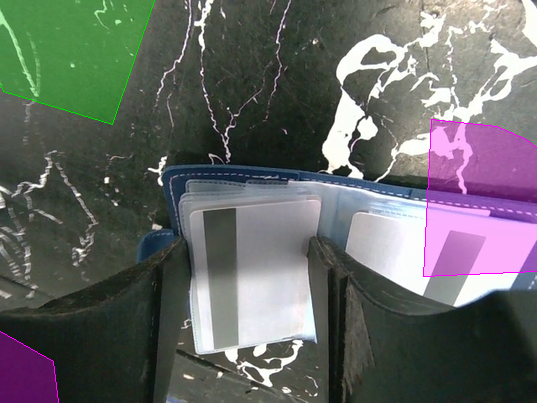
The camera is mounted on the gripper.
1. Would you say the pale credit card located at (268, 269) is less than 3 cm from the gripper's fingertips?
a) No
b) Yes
b)
